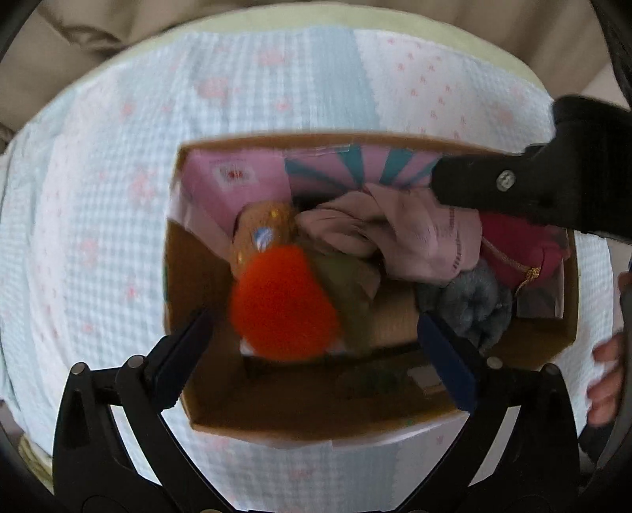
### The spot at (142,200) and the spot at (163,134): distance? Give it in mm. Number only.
92

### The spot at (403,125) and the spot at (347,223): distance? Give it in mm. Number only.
193

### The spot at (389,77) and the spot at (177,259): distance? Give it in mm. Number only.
350

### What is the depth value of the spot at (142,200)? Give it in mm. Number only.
226

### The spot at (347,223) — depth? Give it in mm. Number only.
156

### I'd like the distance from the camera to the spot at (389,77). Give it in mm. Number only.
278

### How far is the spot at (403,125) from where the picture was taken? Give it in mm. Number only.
261

